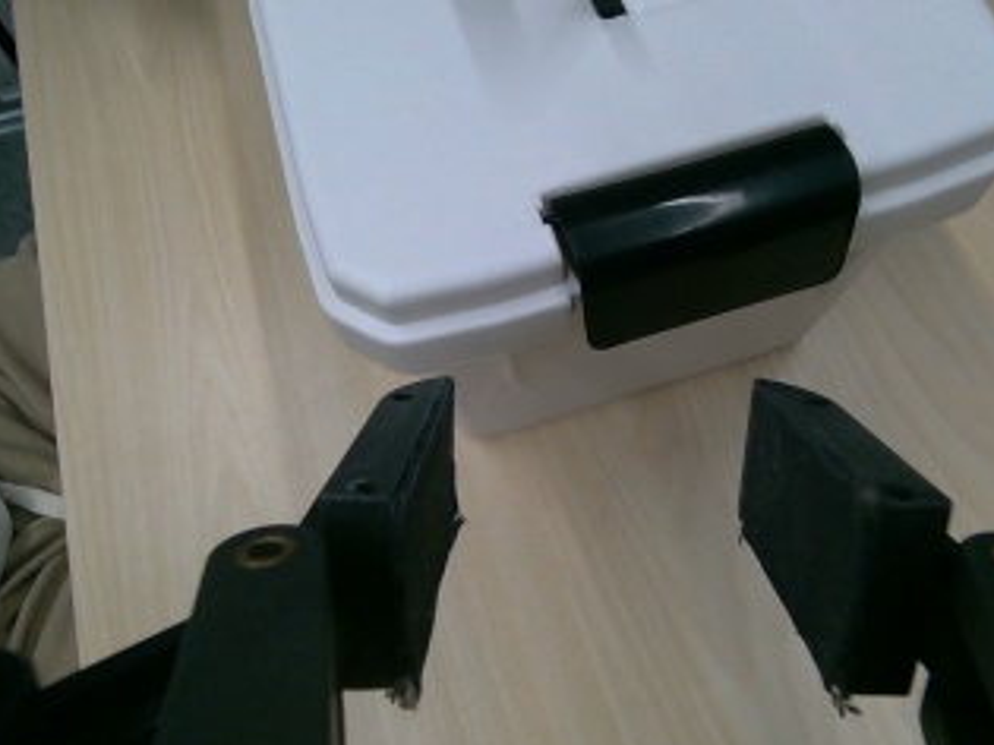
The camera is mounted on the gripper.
If motion from the black latch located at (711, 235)'s position to the white lid's position continued one more equal step, would it end up to the right or left of the white lid? -> left
If a laser pointer held at the black latch put its dot on the white lid, in which direction across the image was it shining, left or right? -> left
If a level laser beam moves downward across the image from its top, which of the black latch or the white lid does it cross first? -> the white lid
